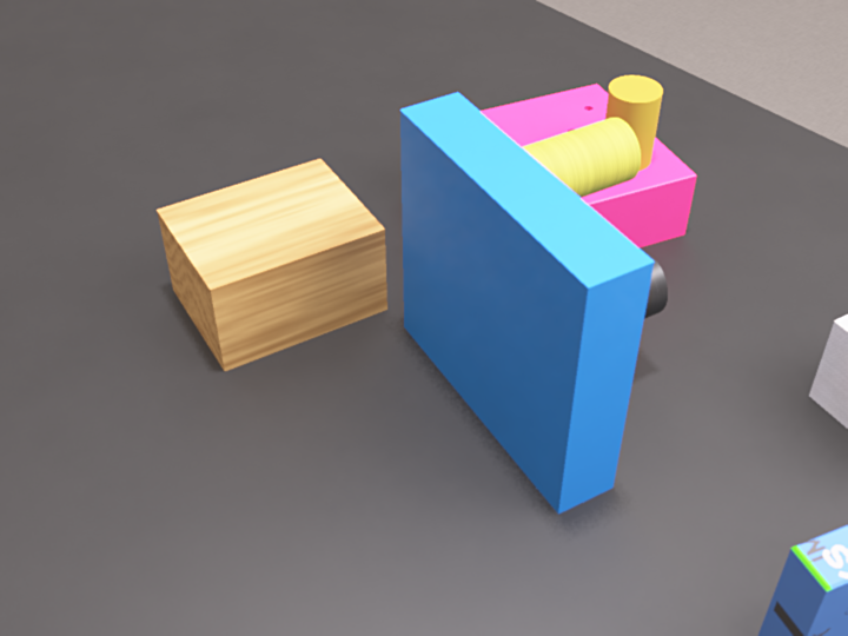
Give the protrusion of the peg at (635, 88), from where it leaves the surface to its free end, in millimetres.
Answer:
36
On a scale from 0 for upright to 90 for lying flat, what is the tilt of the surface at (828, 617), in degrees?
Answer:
0
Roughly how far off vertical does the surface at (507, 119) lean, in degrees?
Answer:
90
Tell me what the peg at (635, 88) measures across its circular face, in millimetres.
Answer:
23
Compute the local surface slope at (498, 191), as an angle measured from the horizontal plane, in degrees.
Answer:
1
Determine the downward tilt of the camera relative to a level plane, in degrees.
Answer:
42
